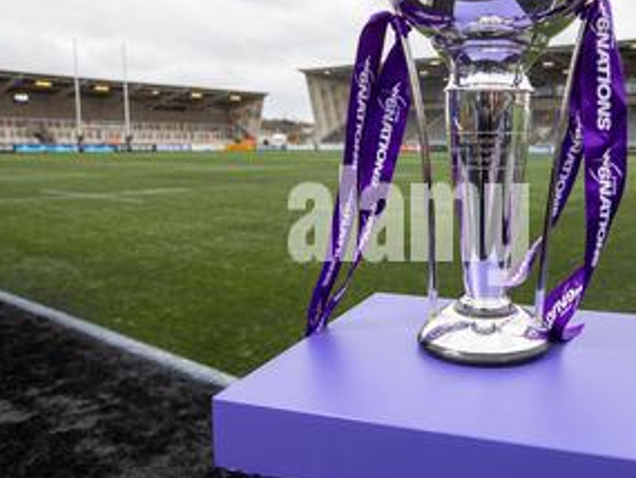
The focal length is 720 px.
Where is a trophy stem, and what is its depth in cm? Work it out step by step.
Position in the image: (487, 215)
Opposite edges: (485, 365), (489, 61)
Apparent span = √((489 − 485)² + (365 − 61)²) = 304 px
True span ≈ 35.6 cm
Distance = focal length × true span / apparent span = 720 × 35.6 / 304 = 84.3 cm
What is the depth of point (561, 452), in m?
0.633
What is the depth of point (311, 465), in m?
0.706
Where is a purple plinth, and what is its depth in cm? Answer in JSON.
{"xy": [460, 447], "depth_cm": 65.8}
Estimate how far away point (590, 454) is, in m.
0.625
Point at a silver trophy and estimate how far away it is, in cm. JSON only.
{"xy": [489, 106], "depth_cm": 80.6}
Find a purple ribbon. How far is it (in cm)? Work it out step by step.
Position in the image: (599, 161)
Opposite edges: (567, 340), (608, 5)
Apparent span = √((608 − 567)² + (340 − 5)²) = 337 px
True span ≈ 38.2 cm
Distance = focal length × true span / apparent span = 720 × 38.2 / 337 = 81.6 cm
